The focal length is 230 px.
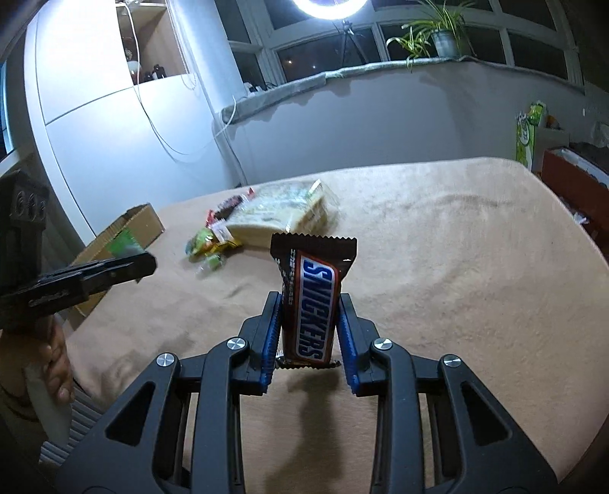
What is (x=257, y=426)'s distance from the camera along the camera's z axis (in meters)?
0.106

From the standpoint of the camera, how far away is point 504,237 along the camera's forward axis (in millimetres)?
159

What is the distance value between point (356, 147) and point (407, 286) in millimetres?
680

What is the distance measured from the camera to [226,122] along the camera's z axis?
0.782 meters

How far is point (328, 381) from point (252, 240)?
0.176m

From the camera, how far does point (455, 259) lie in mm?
165

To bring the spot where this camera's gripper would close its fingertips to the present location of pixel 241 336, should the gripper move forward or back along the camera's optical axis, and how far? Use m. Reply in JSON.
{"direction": "back", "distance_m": 0.042}

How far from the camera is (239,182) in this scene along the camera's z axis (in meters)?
0.951

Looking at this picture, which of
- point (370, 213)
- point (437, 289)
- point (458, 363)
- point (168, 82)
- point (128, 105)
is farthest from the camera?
point (168, 82)

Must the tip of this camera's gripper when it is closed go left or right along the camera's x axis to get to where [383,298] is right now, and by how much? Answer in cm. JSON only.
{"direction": "right", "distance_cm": 5.6}

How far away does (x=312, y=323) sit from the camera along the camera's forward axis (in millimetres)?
109

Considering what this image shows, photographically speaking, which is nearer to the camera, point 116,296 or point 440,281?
point 440,281

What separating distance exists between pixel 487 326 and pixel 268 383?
13.6 cm

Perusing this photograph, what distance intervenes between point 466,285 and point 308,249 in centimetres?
12.2

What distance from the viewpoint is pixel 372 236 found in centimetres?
22.3

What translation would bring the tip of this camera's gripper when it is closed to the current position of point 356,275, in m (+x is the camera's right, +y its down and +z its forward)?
(0.041, -0.008, 0.059)

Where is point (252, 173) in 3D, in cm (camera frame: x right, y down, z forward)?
(-21.6, -27.7, 91.6)

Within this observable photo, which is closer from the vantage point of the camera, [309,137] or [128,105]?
[128,105]

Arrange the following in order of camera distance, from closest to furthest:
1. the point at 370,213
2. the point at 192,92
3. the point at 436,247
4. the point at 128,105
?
the point at 436,247, the point at 370,213, the point at 128,105, the point at 192,92

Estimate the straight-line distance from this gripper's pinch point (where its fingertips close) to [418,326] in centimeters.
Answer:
7.5

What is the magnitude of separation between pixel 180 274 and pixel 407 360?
279 mm

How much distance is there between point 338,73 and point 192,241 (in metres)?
0.657

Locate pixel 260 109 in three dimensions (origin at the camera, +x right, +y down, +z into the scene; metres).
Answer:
(-0.162, -0.470, 0.734)

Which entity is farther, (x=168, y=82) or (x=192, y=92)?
(x=192, y=92)

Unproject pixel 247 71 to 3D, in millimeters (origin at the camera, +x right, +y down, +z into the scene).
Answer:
(-337, -988, 1079)

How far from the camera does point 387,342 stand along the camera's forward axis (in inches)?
3.11

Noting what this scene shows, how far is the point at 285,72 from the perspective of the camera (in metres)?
1.267
